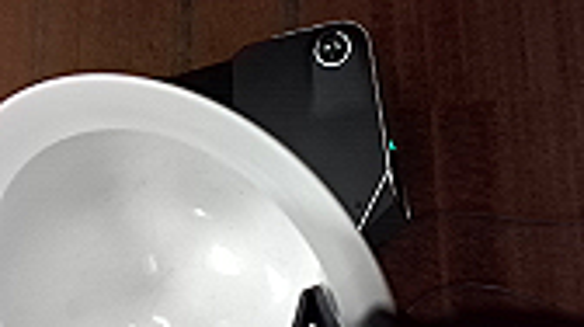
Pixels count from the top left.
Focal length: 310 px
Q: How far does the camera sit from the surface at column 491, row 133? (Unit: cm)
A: ~64.1 centimeters
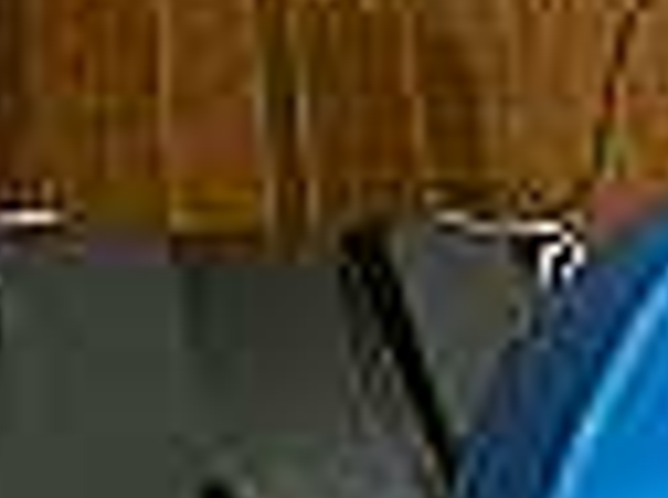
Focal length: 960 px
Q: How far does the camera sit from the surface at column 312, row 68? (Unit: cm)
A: ~116.4 centimeters
